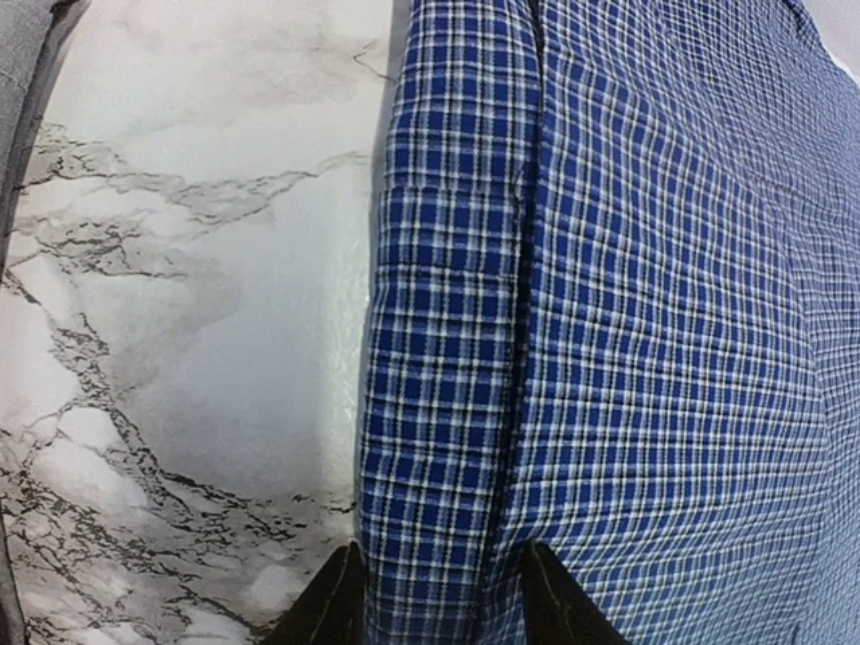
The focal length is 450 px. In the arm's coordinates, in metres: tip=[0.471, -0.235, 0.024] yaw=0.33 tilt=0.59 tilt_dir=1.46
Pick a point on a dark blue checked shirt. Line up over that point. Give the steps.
Dark blue checked shirt: pixel (613, 375)
Spot straight below the gripper: (437, 559)
Error right in the picture ≈ 0.048 m
Error up in the picture ≈ 0.043 m
Picture right, in the arm's axes = (cos(yaw), sin(yaw)) = (cos(0.33), sin(0.33)) = (0.946, 0.324)
Picture up, in the arm's axes = (-sin(yaw), cos(yaw)) = (-0.324, 0.946)
Move = error right · picture right + error up · picture up = 0.048 · (0.946, 0.324) + 0.043 · (-0.324, 0.946) = (0.031, 0.056) m
New position = tip + move = (0.471, -0.235) + (0.031, 0.056) = (0.502, -0.179) m
Length of the move = √(0.031² + 0.056²) = 0.064 m
Lined up before the move (within 0.02 m)? 0.064 ≥ 0.02, so no
